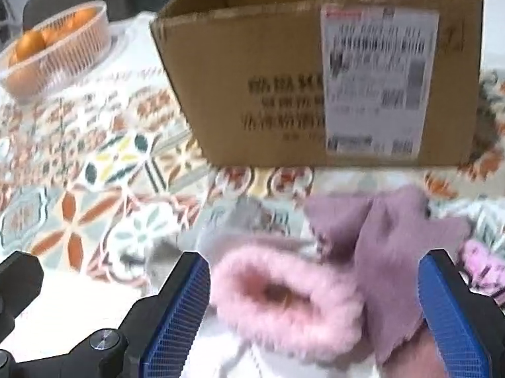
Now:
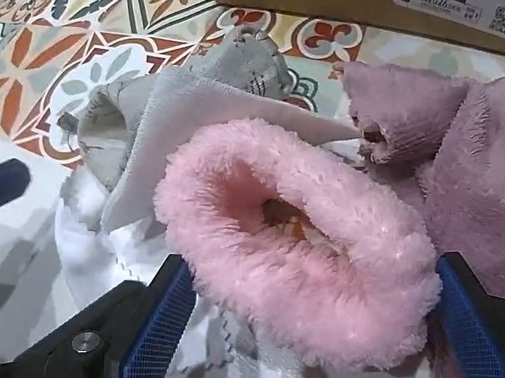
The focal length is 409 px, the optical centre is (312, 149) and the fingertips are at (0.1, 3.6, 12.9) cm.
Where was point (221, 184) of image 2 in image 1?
[241, 279]
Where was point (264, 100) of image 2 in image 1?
[259, 235]
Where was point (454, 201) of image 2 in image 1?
[368, 265]
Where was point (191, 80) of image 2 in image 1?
[217, 229]
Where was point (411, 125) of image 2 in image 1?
[339, 230]
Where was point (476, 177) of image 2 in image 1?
[379, 251]
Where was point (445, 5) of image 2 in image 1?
[360, 146]
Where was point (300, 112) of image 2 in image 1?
[280, 237]
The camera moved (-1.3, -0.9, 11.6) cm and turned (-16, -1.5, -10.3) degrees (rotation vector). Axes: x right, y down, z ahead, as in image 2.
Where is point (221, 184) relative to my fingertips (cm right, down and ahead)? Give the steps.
Match in image 1: (241, 279)
Lens distortion: too large to triangulate
Estimated depth ≈ 11.4 cm
Right of the camera = (x − centre x) × depth / focal length = (221 − 312) × 11.4 / 409 = -2.5 cm
Down from the camera = (y − centre y) × depth / focal length = (184 − 149) × 11.4 / 409 = 1.0 cm
From the fingertips = (right, down, depth) − fingertips = (-2.5, 1.0, 11.4) − (0.1, 3.6, 12.9) = (-2.6, -2.6, -1.5) cm
Would the fingertips close on that exact spot? no
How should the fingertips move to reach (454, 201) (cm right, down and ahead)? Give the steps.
Match in image 1: (368, 265)
Lens distortion: small
Without the rotation = (368, 265) rotated by (16, 1.5, 10.3) degrees = (366, 157)
Parallax in x = 366 − 454 = -88 px
Pixels from centre = 366 − 312 = 54 px
Depth = (focal length × move right − pixels from centre × move ahead) / parallax = (409 × (-1.3) − 54 × 11.6) / (-88) = (-531.7 − 626.4) / (-88) = -1158.1 / (-88) = 13.2 cm
Right of the camera ≈ 4.8 cm
Down from the camera ≈ 1.7 cm
From the fingertips = (right, down, depth) − fingertips = (4.8, 1.7, 13.2) − (0.1, 3.6, 12.9) = (4.7, -1.9, 0.3) cm
Would the fingertips close on that exact spot? maybe
